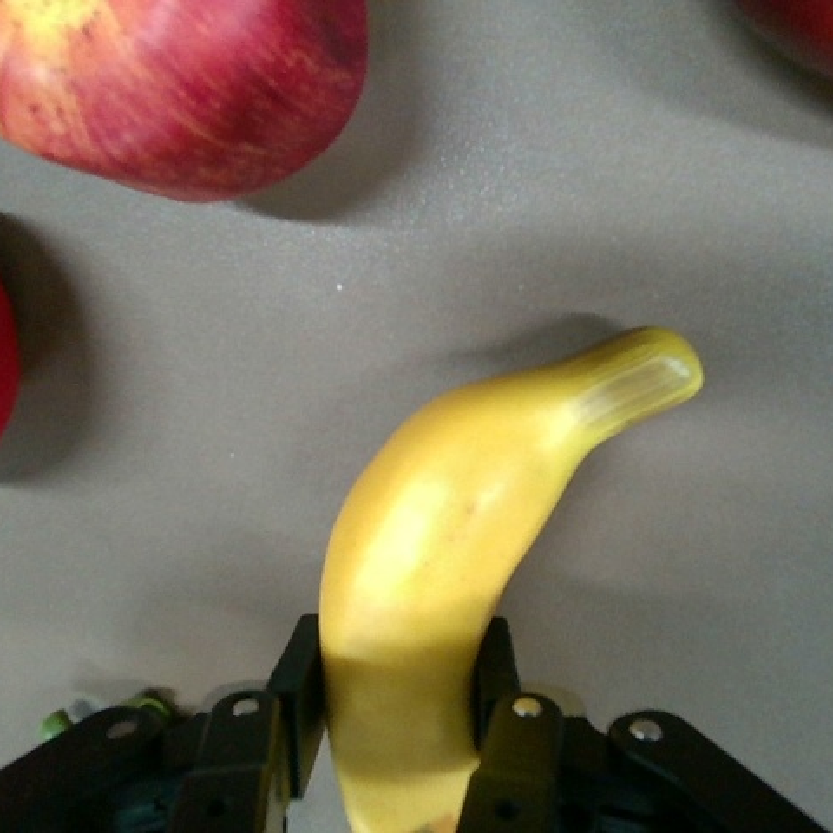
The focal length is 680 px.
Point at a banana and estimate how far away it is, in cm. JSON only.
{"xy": [436, 524], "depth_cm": 12.7}
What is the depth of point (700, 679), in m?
0.17
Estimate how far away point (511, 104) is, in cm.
14.2
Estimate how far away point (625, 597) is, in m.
0.17
